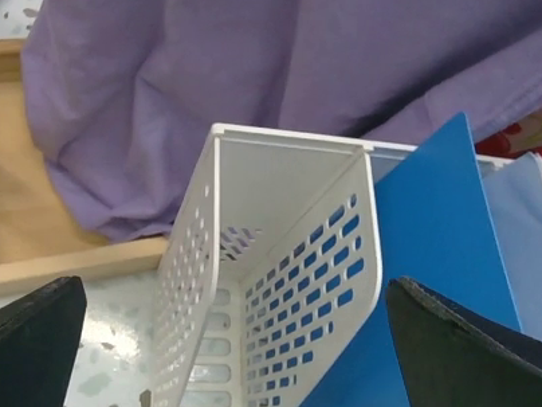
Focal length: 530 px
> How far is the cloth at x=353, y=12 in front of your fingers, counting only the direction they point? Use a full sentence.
The along-axis distance from the fingertips to the cloth at x=353, y=12 works out to 18.0cm.
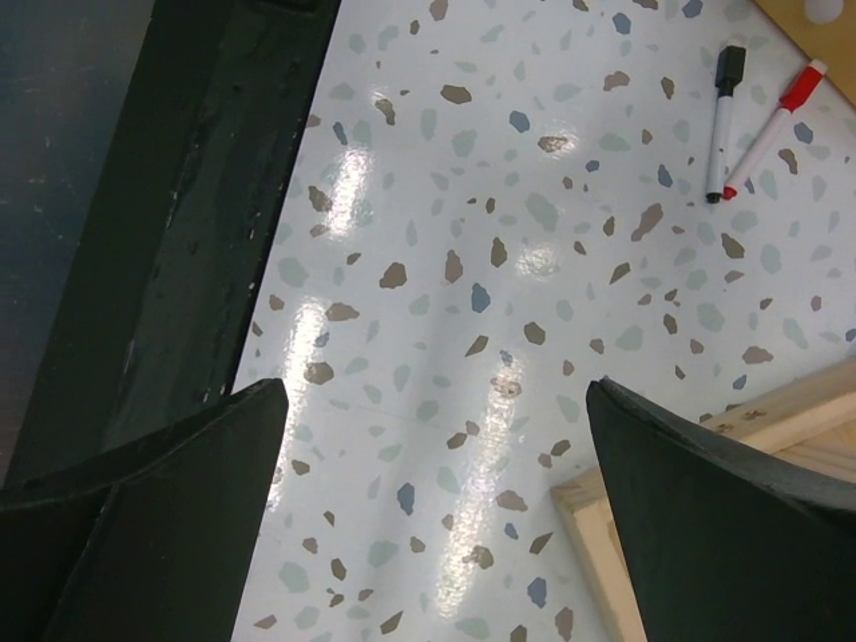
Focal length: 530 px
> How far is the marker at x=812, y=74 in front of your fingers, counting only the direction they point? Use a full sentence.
The along-axis distance from the fingertips to the marker at x=812, y=74 works out to 27.0cm.
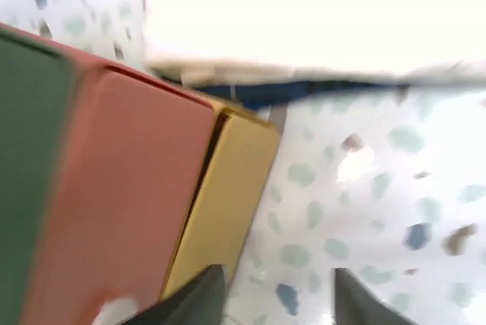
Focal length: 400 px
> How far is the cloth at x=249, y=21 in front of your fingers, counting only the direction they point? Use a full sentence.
The along-axis distance from the fingertips to the cloth at x=249, y=21 works out to 13.6cm.
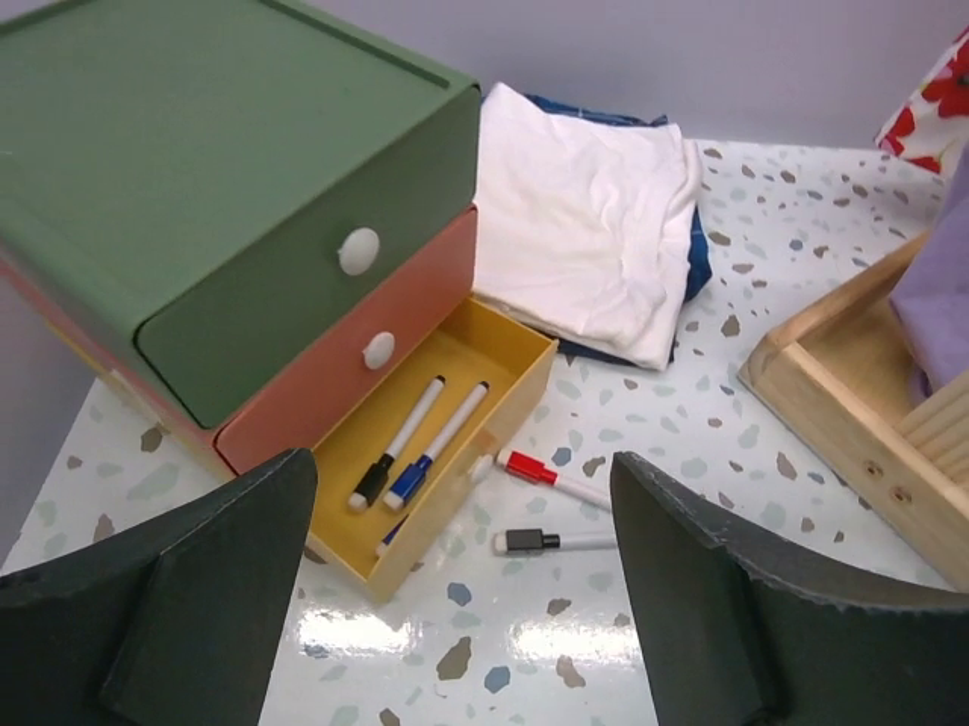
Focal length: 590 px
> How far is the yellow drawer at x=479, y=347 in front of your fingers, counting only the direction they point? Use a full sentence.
The along-axis distance from the fingertips to the yellow drawer at x=479, y=347 works out to 22.2cm.
